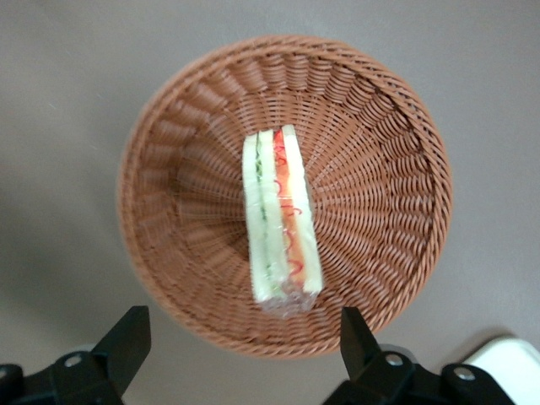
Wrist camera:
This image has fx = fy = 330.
From where the picture was taken, the wrapped sandwich seen at (280, 221) is about 23 cm away.
The real-world width of the wrapped sandwich seen at (280, 221) is close to 5 cm.
A ruler laid along the wrapped sandwich seen at (280, 221) would read about 14 cm.
